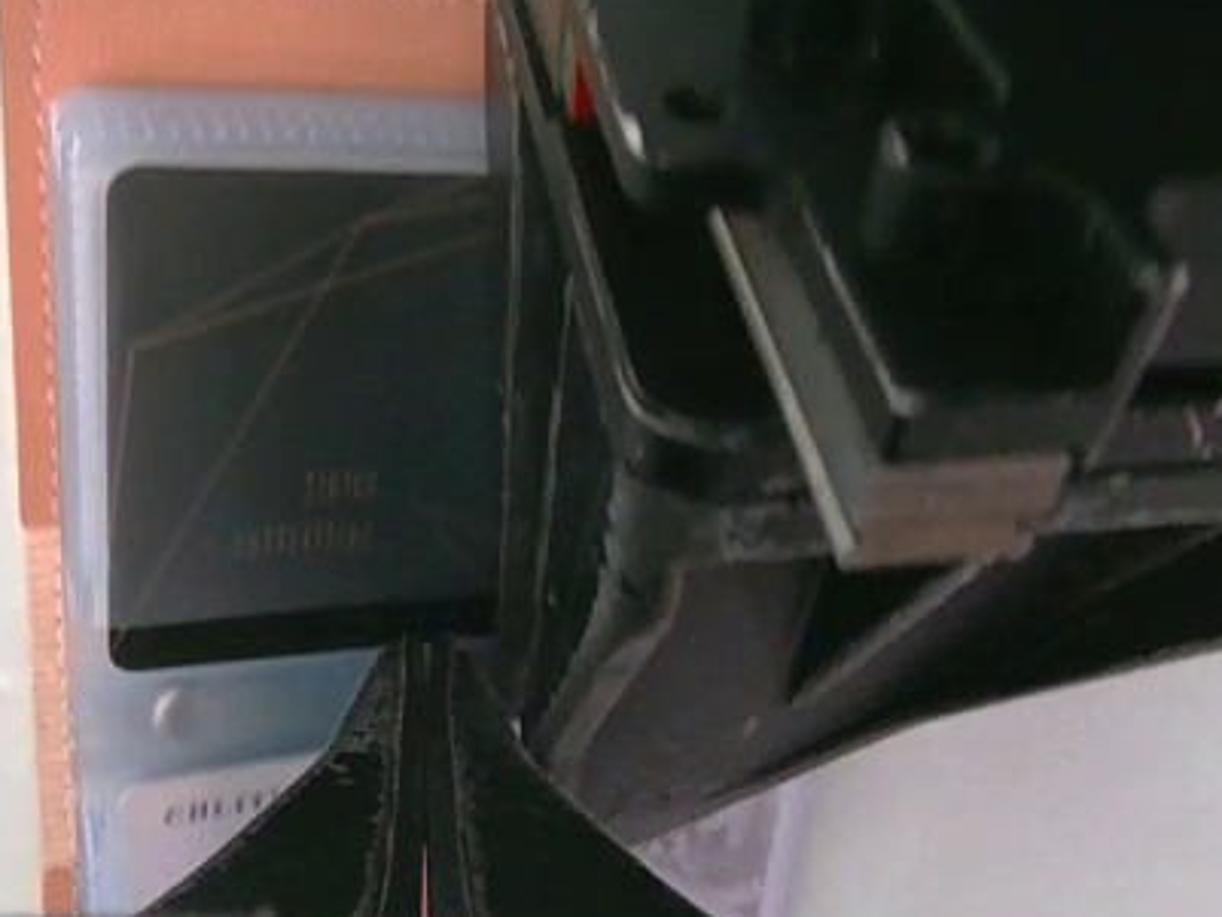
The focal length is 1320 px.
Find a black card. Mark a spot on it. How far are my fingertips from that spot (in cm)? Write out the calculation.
Where the fingertips would meet: pixel (424, 671), depth ≈ 14.9 cm
Black card: pixel (306, 293), depth ≈ 12.5 cm
Ahead = object depth - fingertip depth = 12.5 - 14.9 = -2.4 cm
Right of the fingertips ≈ -1.1 cm
Down from the fingertips ≈ -3.9 cm
Total distance = √(ahead² + right² + down²) = √((-2.4)² + (-1.1)² + (-3.9)²) = 4.7 cm
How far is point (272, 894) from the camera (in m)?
0.079
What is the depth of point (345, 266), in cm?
12.6
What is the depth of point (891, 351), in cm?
5.5
